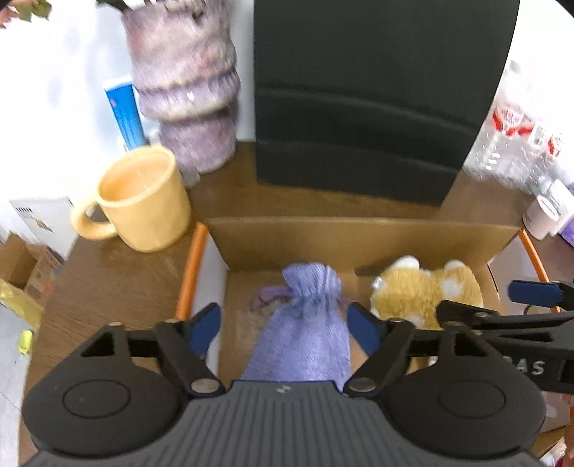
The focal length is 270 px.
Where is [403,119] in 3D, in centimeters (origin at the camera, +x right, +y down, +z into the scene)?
(12.3, -12.7, 24.0)

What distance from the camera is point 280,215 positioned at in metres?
0.308

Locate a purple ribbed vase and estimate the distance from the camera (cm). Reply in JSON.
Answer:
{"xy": [187, 79], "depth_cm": 23.0}

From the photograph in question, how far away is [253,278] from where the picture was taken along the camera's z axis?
0.814 ft

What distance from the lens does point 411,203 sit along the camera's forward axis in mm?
327

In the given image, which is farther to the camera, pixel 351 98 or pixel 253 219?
pixel 351 98

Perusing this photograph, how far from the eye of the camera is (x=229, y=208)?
31.4 cm

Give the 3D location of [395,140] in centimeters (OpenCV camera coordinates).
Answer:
(12.1, -11.0, 26.1)

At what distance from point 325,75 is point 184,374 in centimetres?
25.8

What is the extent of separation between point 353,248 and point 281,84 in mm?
173

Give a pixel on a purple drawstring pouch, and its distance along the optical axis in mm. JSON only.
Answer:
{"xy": [305, 323], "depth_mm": 195}

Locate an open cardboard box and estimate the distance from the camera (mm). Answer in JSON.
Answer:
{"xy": [359, 237], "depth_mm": 217}

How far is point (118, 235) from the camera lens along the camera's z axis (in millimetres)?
283

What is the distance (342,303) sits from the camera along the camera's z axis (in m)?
0.226

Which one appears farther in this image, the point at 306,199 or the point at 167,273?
the point at 306,199

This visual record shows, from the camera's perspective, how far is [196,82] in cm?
24.0

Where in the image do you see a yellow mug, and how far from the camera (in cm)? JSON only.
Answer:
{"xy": [144, 201], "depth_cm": 22.0}

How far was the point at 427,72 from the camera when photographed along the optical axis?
0.632ft

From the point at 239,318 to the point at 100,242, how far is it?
20.7 centimetres

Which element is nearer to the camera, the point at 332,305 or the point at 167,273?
the point at 332,305

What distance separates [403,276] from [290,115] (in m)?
0.192

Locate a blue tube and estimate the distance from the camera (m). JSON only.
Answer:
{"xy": [126, 115], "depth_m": 0.290}
